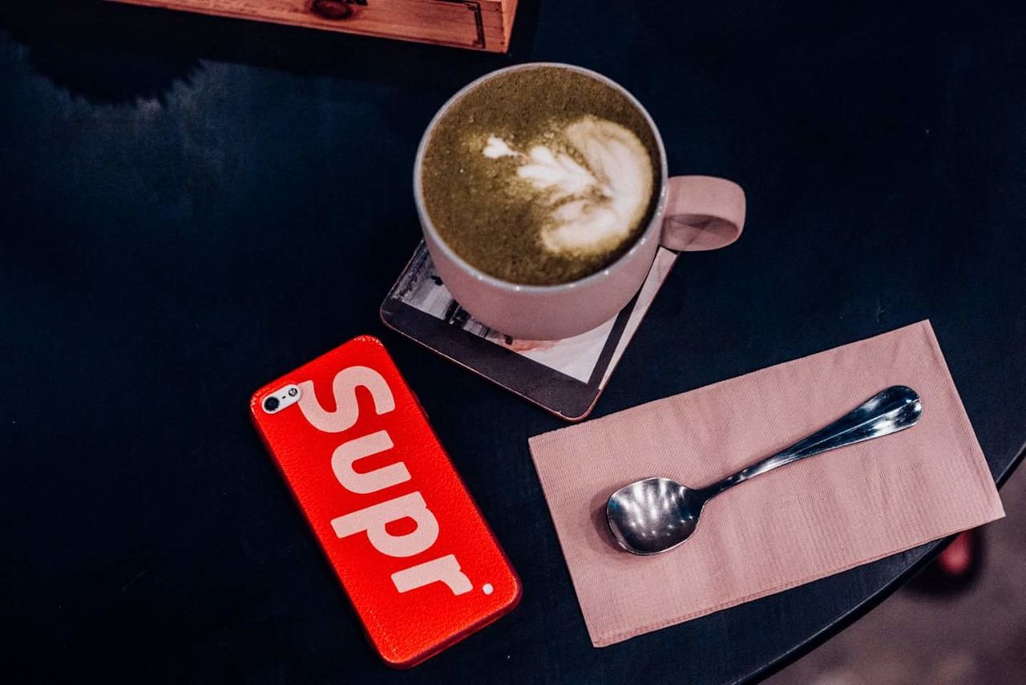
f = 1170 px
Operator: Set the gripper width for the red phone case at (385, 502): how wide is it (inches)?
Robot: 2.4
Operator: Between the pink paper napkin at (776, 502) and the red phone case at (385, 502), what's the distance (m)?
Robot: 0.161
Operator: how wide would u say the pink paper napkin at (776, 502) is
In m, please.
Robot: 0.087
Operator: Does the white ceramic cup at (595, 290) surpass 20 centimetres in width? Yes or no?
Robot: no
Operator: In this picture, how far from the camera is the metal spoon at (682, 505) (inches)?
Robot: 18.8
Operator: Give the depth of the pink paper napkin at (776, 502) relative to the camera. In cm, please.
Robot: 48.0
